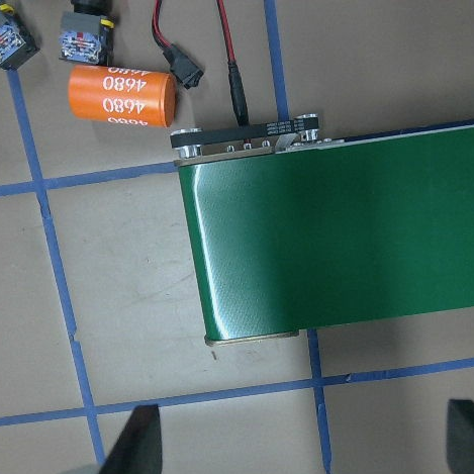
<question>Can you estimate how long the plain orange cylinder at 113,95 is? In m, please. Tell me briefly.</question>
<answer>close to 0.088 m</answer>
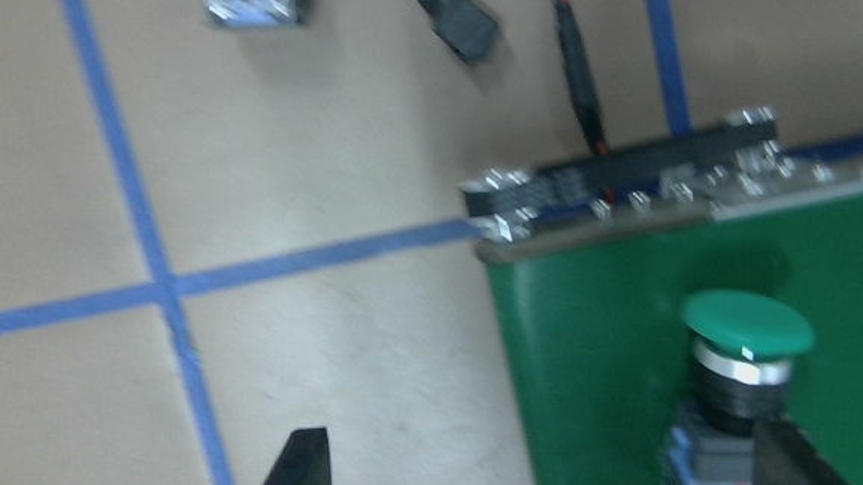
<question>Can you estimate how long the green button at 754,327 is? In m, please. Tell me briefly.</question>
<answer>close to 0.042 m</answer>
